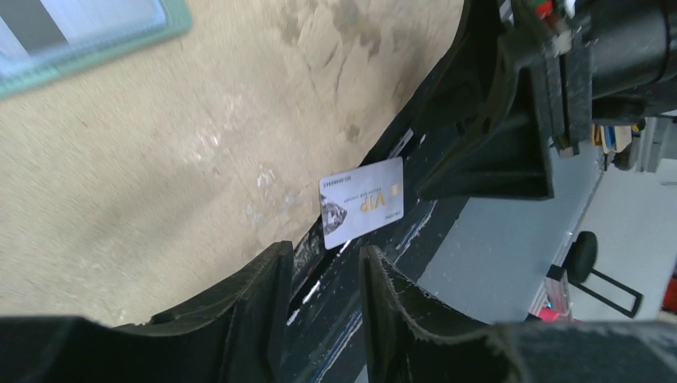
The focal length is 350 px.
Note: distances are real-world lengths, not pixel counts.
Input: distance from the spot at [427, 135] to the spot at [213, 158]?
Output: Roughly 0.192 meters in a straight line.
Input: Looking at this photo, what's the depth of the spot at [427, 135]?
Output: Maybe 0.305 meters.
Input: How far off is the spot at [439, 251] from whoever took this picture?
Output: About 0.361 meters.
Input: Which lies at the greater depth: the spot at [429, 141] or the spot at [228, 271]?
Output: It would be the spot at [429, 141].
